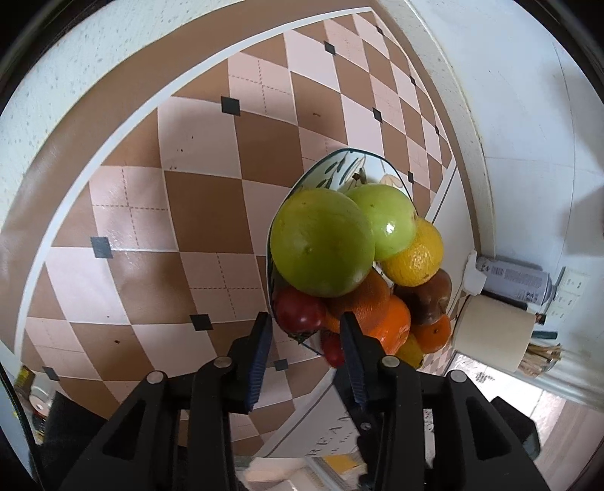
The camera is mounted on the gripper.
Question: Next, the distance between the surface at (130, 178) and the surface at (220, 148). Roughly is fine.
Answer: Close to 6 centimeters.

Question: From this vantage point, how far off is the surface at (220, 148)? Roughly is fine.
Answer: 13 centimeters from the camera.

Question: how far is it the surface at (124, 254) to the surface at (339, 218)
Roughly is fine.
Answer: Close to 12 centimeters.

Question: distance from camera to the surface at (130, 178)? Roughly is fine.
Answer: 10 centimeters, roughly.

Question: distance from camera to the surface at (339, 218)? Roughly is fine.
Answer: Its depth is about 10 centimeters.

